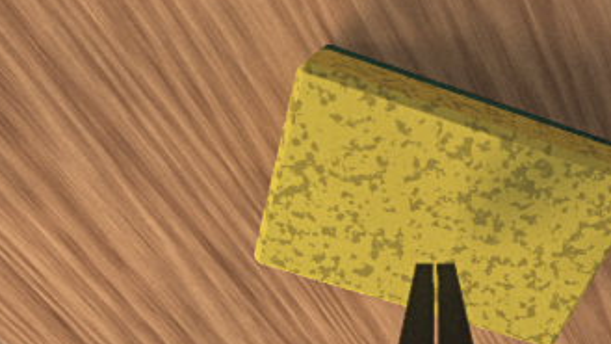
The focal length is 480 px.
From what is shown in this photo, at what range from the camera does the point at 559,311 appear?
0.117 metres

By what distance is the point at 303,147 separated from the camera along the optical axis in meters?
0.116

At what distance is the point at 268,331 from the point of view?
0.179 meters

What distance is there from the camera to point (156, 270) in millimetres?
178

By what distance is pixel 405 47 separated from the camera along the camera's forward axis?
0.127 meters

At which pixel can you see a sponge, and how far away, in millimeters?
[441, 194], 112 millimeters

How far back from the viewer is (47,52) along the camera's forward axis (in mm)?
154

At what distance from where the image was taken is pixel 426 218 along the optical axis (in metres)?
0.116
